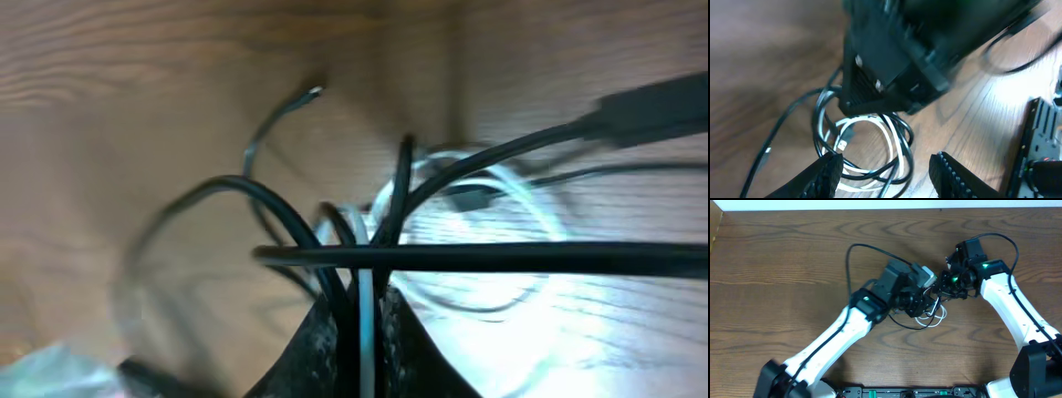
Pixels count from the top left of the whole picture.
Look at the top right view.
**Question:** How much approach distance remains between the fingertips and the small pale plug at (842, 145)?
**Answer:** 14.1 centimetres

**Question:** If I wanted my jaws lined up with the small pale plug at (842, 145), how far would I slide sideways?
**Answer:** left 6.8 centimetres

